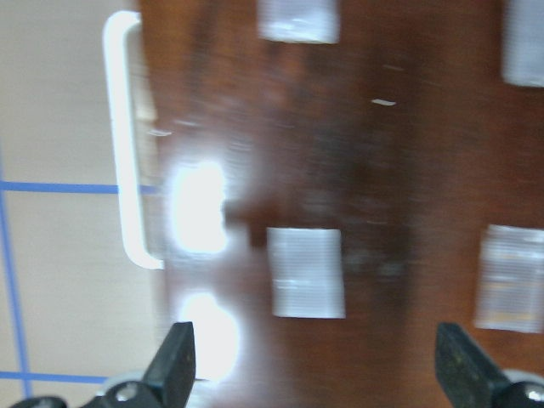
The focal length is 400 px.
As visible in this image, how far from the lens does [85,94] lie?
418mm

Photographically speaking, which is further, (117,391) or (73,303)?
(73,303)

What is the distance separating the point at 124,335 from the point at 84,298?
0.210ft

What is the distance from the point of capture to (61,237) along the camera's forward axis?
450 millimetres

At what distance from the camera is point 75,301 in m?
0.47

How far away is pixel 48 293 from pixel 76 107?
220 mm

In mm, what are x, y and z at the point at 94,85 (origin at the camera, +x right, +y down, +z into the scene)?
(-193, -123, 416)

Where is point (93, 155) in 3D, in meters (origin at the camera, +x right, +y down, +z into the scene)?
(-0.200, -0.052, 0.430)

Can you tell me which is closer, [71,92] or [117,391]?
[117,391]

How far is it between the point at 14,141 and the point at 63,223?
4.07 inches

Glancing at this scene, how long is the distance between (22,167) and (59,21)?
0.16 m

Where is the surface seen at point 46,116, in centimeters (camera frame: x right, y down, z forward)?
(-25.0, -9.3, 42.6)

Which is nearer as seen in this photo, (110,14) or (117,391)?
(117,391)

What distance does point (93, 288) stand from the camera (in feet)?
1.51

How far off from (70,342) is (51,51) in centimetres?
33.5

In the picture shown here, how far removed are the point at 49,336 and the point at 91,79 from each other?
1.010 ft

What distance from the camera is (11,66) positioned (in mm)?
418

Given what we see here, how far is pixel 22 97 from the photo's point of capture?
424 mm

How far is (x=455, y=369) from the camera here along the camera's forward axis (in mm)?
125

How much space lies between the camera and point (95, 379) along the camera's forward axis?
19.59 inches

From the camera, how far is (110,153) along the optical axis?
1.402ft
